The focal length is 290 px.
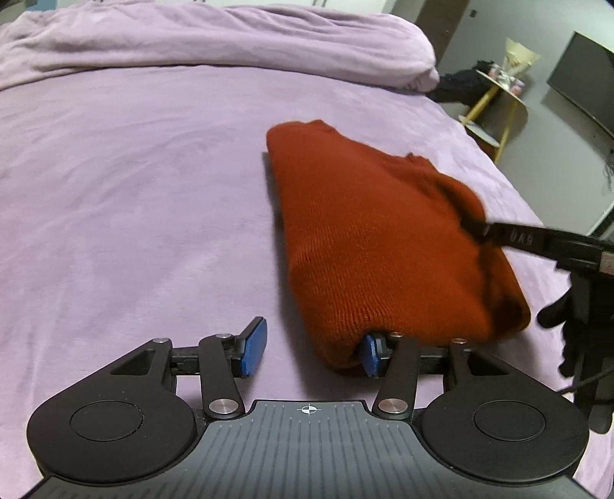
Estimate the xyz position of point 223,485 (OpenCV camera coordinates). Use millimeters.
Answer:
(-15, 42, 38)

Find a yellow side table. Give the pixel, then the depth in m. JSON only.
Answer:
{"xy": [495, 88], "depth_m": 1.382}

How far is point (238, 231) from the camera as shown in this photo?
0.726ft

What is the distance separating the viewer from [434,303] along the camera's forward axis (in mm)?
136

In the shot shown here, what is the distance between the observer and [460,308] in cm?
14.3

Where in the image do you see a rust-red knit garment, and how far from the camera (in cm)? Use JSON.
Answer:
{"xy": [376, 238], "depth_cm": 14.7}

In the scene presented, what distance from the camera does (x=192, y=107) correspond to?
0.346 metres

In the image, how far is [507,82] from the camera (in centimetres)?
126.0

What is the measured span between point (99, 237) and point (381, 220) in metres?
0.202

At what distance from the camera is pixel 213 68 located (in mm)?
474

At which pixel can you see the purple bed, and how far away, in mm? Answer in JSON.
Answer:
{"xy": [134, 192], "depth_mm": 220}

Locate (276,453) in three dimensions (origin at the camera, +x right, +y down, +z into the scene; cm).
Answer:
(-0.6, 4.0, 4.8)

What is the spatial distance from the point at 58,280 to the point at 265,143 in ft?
0.857

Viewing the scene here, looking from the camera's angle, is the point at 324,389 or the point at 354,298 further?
the point at 324,389

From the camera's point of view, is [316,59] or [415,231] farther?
[316,59]

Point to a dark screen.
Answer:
(583,81)

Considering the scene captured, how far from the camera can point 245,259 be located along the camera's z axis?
8.11 inches

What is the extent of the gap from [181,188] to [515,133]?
222.9 cm

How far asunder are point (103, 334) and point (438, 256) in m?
0.207

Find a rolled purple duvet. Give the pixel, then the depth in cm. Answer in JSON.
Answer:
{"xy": [230, 42], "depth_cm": 47.2}

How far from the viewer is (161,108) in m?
0.331

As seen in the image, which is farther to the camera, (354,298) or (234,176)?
(234,176)
